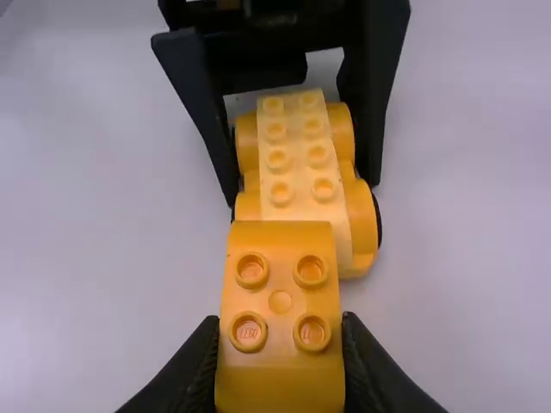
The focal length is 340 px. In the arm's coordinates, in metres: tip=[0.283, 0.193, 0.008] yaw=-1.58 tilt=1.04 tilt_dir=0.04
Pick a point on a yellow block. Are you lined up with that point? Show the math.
Yellow block: pixel (280, 348)
Where the gripper would land if lowered straight down: (278, 334)
Offset right in the image ~ 0.001 m
Offset up in the image ~ -0.006 m
Image right, in the arm's axes = (cos(yaw), sin(yaw)) = (cos(-1.58), sin(-1.58)) = (-0.009, -1.000)
Image up, in the arm's axes = (-sin(yaw), cos(yaw)) = (1.000, -0.009)
Move = offset right * image right + offset up * image up = 0.001 * (-0.009, -1.000) + (-0.006) * (1.000, -0.009) = (-0.006, -0.001) m
Goal = tip + move = (0.283, 0.193) + (-0.006, -0.001) = (0.277, 0.192) m
Distance to move = sqrt((-0.006)**2 + (-0.001)**2) = 0.006 m
Lined up (within 0.02 m)? 0.006 < 0.02, so yes
